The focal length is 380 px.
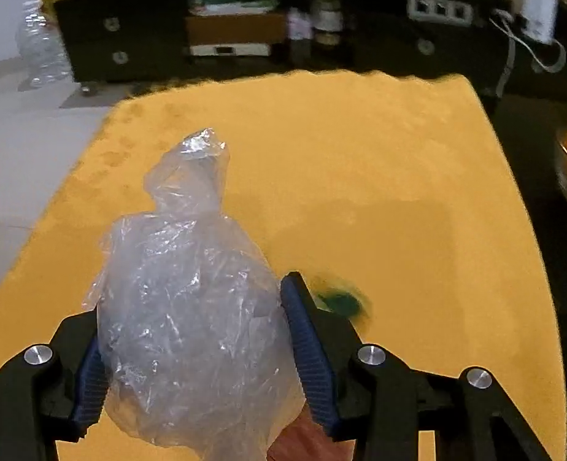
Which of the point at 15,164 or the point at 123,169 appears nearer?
the point at 123,169

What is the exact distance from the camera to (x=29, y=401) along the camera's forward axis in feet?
0.178

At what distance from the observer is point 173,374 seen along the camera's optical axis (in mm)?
87

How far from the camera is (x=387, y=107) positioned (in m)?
0.498

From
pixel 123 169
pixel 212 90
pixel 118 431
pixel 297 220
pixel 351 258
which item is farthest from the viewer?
pixel 212 90

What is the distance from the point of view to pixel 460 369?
250mm

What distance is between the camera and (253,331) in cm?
10.0

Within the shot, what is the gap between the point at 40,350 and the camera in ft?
0.226

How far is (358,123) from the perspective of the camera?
466 mm

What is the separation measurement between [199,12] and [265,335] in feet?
4.416

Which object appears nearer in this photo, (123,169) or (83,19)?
(123,169)

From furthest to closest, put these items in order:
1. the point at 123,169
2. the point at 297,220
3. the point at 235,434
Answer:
the point at 123,169 → the point at 297,220 → the point at 235,434

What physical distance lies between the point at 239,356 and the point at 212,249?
3.1cm

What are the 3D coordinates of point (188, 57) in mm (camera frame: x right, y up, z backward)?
(-329, 629, -1244)

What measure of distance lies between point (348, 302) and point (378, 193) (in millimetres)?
157

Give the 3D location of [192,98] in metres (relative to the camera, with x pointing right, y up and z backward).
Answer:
(-0.127, 0.189, -0.508)

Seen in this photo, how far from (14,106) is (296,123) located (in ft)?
5.151

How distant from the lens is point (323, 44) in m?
1.355

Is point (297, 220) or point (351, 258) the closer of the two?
point (351, 258)

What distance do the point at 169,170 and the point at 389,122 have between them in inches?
16.06

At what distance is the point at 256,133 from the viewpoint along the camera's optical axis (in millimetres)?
447

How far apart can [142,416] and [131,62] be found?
4.679 ft

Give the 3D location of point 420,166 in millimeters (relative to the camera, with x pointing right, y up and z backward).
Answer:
(159, 69, -409)
